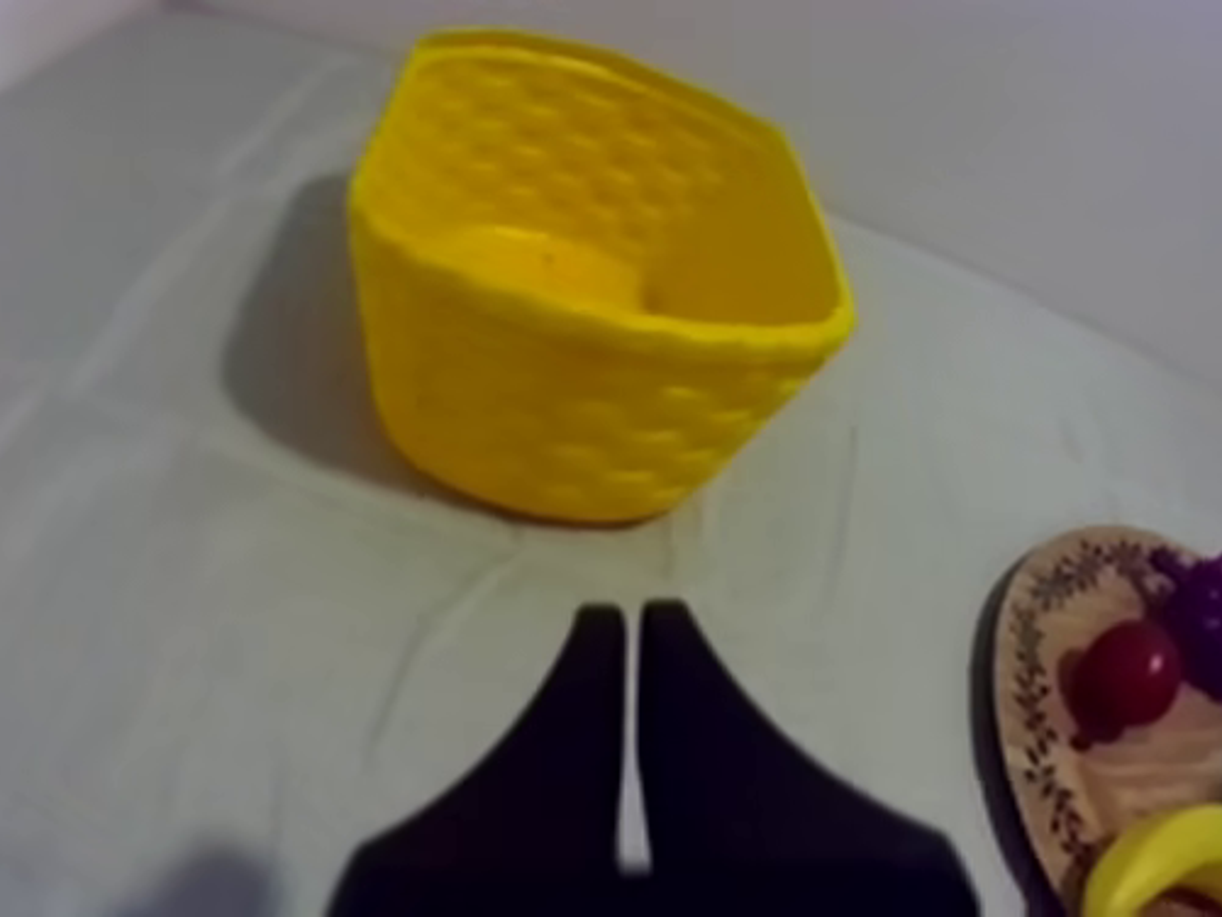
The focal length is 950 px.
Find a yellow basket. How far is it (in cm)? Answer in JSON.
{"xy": [615, 271], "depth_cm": 52.7}
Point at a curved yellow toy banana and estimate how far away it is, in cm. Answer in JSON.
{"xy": [1203, 847], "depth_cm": 30.4}
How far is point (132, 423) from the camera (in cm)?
36.1
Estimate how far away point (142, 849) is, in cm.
23.9
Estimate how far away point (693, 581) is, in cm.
39.5
